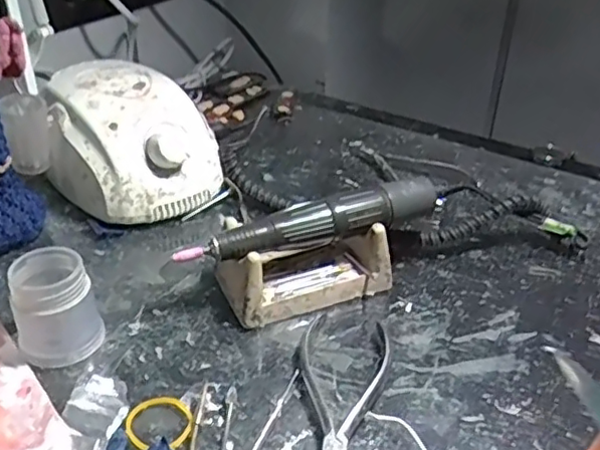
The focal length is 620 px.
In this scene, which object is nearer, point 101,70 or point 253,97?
point 101,70

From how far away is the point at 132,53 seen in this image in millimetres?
656

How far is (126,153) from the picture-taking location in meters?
0.420

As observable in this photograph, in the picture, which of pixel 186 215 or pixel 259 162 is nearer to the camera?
pixel 186 215

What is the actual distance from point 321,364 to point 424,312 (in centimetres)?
7.7

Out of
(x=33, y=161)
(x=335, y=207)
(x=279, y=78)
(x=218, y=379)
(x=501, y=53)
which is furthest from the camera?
(x=501, y=53)

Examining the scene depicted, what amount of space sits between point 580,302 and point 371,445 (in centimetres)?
17.8

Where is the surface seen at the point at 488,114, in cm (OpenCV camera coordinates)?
(32.0, -18.8, 104.1)

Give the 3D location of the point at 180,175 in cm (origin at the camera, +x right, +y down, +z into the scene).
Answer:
(-8.5, -3.5, 44.0)

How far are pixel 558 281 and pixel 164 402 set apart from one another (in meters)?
0.260

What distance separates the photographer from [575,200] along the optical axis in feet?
1.609

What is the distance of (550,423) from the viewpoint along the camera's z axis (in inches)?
12.01

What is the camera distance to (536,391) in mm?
322

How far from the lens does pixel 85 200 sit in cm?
44.0

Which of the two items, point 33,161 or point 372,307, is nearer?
point 372,307

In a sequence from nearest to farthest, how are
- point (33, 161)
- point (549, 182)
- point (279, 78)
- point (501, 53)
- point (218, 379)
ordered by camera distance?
point (218, 379), point (33, 161), point (549, 182), point (279, 78), point (501, 53)

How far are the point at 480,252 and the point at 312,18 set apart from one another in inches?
15.07

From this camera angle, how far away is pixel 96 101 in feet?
1.432

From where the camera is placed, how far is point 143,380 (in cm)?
32.4

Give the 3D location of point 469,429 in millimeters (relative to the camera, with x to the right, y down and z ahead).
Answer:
(83, 100, 302)

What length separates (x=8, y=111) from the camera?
1.404 feet

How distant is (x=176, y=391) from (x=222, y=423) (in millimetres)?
36

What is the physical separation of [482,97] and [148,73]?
0.678 meters
